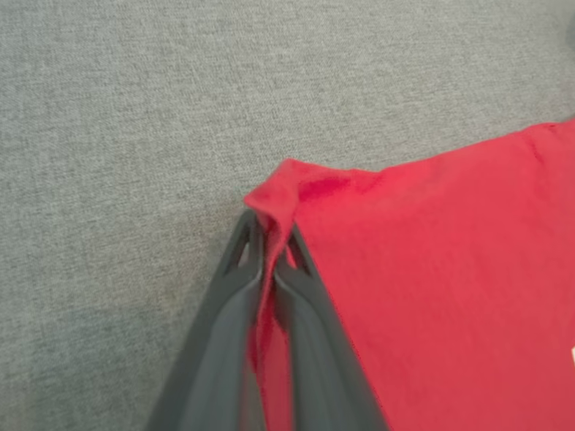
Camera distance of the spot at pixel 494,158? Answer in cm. 18.5
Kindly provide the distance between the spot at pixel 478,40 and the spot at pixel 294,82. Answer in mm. 127
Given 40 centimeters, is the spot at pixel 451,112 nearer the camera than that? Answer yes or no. yes
